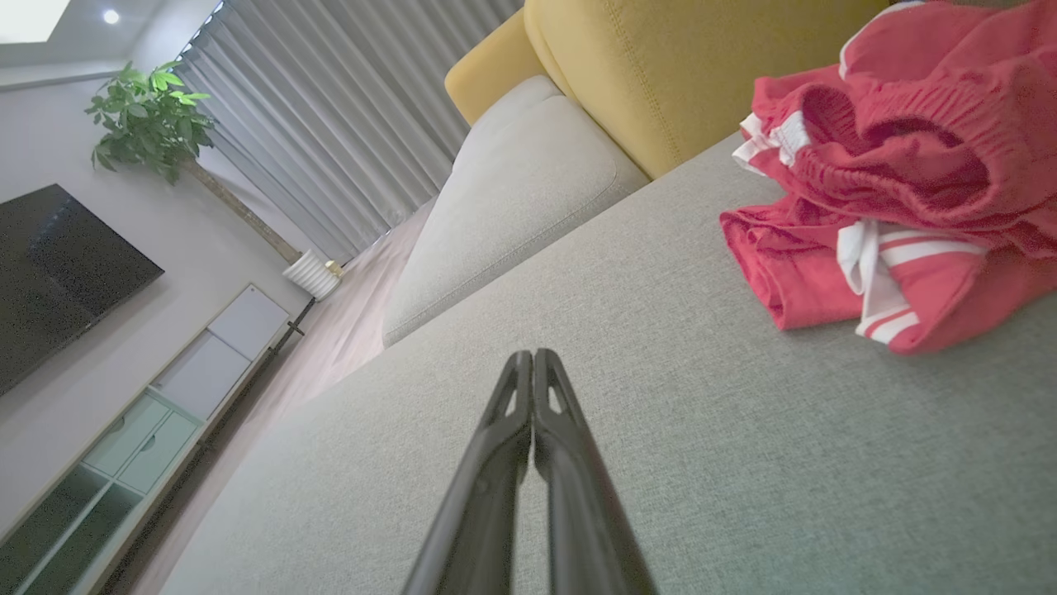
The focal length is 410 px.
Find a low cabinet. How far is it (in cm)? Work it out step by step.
Position in the image: (166, 397)
Endpoints: (109, 423), (172, 479)
Size in pixels = sqrt((172 - 109)^2 + (479 - 423)^2) = 84 px
Physical size: about 38.3 cm
Depth = focal length * physical size / size in pixels = 410 * 38.3 / 84 = 186.9 cm
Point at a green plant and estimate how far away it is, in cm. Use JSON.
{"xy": [149, 115], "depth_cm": 257.6}
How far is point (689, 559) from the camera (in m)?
0.17
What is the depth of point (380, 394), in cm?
44.7
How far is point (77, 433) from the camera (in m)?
1.84
